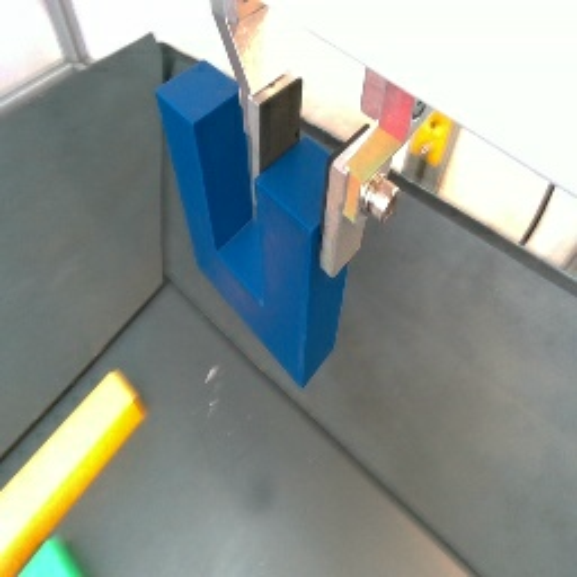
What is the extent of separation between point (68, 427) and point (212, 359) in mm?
154

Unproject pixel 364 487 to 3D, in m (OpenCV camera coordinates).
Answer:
(0.083, 0.149, 0.355)

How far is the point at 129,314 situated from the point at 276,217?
13.85 inches

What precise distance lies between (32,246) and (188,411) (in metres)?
0.214

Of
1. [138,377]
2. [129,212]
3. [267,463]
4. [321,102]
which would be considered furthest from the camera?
[321,102]

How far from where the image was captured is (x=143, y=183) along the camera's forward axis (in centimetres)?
44.9

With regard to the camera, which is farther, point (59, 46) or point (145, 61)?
point (59, 46)

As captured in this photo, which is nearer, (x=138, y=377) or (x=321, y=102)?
(x=138, y=377)

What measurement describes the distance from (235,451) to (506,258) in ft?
0.954

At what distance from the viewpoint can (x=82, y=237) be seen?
0.405 meters

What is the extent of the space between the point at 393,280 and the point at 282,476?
0.606 ft

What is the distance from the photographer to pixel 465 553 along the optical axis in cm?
31.7

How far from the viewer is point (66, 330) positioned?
1.295 feet

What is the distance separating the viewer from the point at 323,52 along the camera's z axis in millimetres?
453

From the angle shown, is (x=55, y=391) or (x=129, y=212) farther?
(x=129, y=212)

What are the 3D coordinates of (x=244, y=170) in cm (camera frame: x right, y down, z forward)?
(-2.1, -5.1, 20.0)

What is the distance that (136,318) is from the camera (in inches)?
17.56

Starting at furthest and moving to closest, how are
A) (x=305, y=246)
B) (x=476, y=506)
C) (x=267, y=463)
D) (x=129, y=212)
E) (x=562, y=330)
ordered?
(x=129, y=212) → (x=267, y=463) → (x=476, y=506) → (x=562, y=330) → (x=305, y=246)

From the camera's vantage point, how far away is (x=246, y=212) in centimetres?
21.8

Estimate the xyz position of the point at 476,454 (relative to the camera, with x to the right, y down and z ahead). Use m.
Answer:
(0.174, 0.109, 0.312)

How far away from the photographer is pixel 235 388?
1.322 ft

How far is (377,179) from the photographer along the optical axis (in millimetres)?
110
